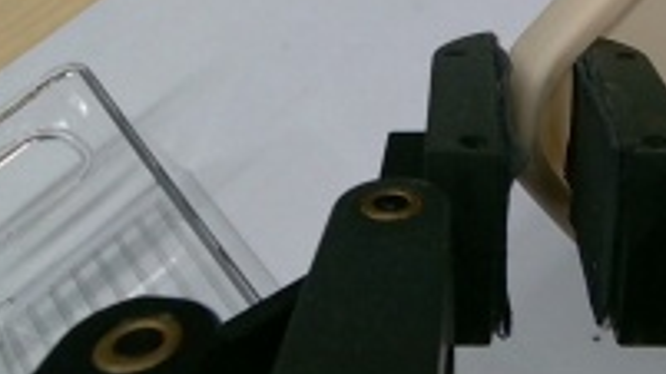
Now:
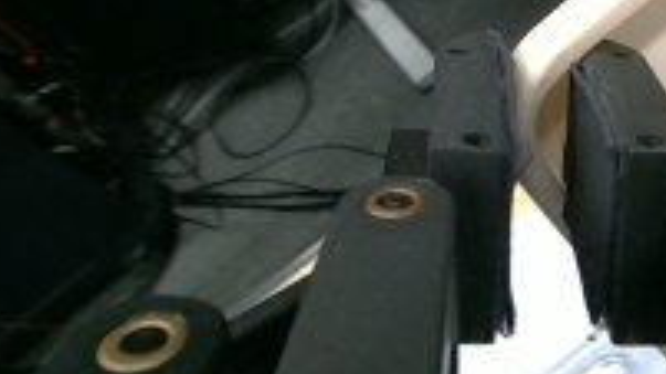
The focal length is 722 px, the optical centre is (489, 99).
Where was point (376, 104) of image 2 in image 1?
out of view
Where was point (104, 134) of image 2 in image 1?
out of view
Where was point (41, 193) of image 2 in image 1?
out of view
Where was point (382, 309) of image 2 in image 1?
on the gripper
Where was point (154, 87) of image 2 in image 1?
out of view
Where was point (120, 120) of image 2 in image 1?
out of view
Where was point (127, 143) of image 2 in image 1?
out of view
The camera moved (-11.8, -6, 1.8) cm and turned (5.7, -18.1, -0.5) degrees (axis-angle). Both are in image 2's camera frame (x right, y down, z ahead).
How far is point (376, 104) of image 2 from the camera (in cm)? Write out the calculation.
Match in image 1: out of view, so can't triangulate
Estimated depth ≈ 155.1 cm
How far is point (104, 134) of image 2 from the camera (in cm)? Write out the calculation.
Match in image 1: out of view, so can't triangulate
Estimated depth ≈ 166.1 cm
